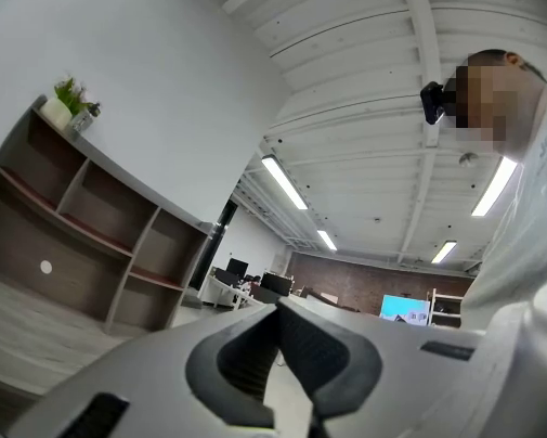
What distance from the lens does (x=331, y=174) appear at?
2.262 meters

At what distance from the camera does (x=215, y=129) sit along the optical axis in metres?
0.820

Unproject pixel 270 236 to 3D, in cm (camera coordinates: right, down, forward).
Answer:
(-9.8, 55.6, 504.2)

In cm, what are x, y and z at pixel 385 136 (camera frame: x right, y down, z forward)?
(116.2, -86.5, 143.2)

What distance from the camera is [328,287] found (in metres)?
4.652

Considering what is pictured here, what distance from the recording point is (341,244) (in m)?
4.554

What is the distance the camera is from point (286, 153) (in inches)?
87.00

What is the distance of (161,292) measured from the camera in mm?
634

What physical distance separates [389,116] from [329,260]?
4.517 m

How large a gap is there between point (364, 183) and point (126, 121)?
8.430 feet

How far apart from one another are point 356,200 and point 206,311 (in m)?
3.533

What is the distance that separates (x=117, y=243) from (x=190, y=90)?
810 mm

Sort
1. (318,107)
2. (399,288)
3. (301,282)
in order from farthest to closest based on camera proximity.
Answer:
(301,282) → (399,288) → (318,107)

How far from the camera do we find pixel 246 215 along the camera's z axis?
4.260 metres

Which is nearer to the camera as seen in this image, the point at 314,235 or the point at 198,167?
the point at 198,167

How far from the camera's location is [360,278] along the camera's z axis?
14.257 ft

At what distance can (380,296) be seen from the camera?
3.808 metres

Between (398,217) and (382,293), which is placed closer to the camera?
(398,217)

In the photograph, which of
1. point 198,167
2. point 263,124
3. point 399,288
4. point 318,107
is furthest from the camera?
point 399,288

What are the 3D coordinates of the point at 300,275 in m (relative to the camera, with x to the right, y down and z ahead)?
(0.921, 1.905, 5.268)

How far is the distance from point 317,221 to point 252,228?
1773 mm

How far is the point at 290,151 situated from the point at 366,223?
2.142 m
